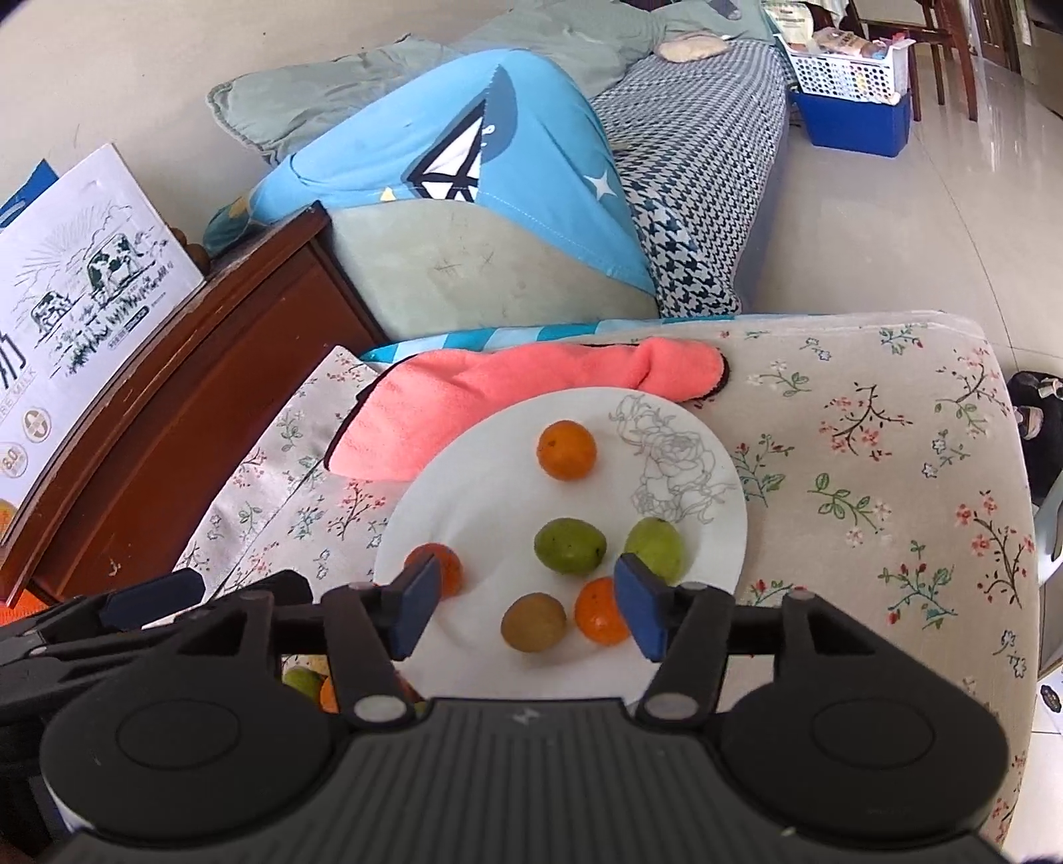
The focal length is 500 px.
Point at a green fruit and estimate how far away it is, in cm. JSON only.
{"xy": [570, 547], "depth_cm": 22.5}
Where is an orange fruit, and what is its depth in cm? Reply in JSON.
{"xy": [566, 451], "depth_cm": 26.9}
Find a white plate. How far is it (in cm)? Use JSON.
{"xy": [482, 499], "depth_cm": 29.6}
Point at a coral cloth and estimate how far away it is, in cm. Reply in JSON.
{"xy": [437, 394], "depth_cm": 35.7}
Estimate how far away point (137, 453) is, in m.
0.333
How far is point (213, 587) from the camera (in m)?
0.355
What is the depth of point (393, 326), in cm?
54.5
